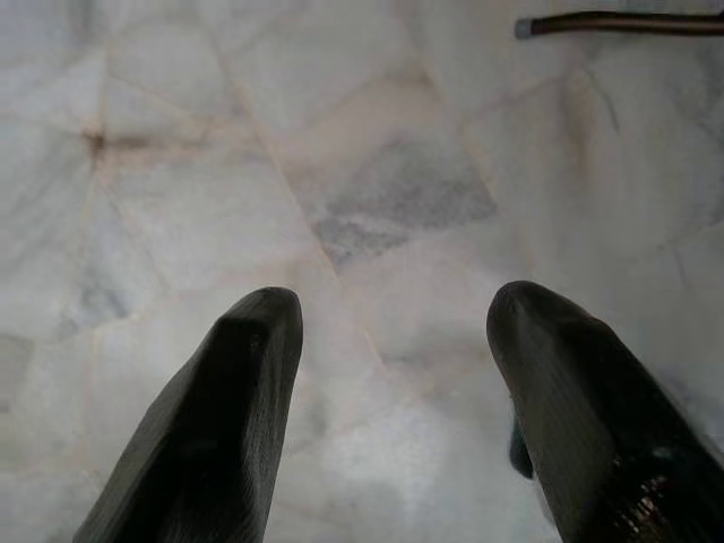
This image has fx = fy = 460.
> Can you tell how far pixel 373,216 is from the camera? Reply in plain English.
About 67.5 centimetres from the camera.
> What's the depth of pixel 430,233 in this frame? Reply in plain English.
Pixel 430,233 sits about 67.0 centimetres away.
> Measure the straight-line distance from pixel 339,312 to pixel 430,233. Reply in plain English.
I get 17.6 centimetres.
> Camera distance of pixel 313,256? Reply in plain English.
Approximately 67.8 centimetres.
